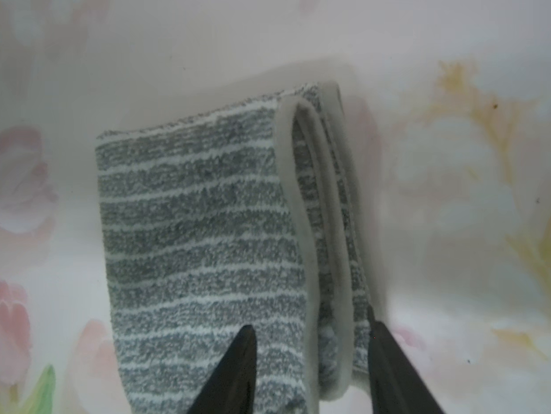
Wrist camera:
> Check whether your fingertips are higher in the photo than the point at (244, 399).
Yes.
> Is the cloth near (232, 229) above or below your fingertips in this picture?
Above.
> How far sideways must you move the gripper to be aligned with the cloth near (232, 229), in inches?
Left by 1.5 in.
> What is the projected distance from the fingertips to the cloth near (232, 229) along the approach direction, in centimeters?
Approximately 5.3 cm.
